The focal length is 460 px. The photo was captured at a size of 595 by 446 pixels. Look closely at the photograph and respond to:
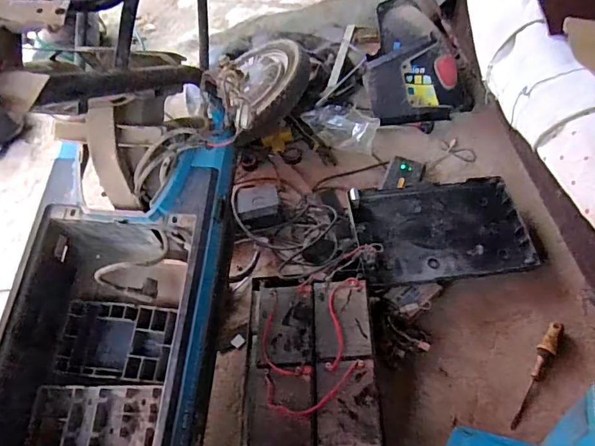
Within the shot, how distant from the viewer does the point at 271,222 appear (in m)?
1.031

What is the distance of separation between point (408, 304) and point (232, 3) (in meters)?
1.289

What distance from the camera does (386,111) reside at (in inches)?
47.48

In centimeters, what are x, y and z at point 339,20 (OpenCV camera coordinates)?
(13.7, -65.2, 147.9)

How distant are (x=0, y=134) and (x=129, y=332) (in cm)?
84.2

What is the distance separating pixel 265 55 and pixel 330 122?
24.0 centimetres

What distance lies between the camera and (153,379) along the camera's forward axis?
748 mm

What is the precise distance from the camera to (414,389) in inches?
31.58

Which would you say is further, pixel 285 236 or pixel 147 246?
pixel 285 236

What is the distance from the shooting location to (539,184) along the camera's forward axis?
0.884 meters

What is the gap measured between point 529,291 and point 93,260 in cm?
82.9

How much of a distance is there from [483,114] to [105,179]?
0.929 metres

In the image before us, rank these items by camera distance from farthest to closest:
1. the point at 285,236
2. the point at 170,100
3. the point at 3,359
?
the point at 170,100, the point at 285,236, the point at 3,359

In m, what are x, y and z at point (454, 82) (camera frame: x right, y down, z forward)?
(0.402, -0.361, 1.160)

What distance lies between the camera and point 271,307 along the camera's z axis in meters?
0.822

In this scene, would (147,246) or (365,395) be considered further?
(147,246)

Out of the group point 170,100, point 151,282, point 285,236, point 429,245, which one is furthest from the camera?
point 170,100

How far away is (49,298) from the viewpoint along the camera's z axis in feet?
2.437

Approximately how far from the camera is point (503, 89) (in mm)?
928

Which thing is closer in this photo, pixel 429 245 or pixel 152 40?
pixel 429 245

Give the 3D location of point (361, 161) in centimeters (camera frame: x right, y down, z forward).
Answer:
(16.0, -15.1, 112.9)

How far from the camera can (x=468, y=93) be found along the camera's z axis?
1.257m

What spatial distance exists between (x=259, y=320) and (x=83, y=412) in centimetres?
29.8
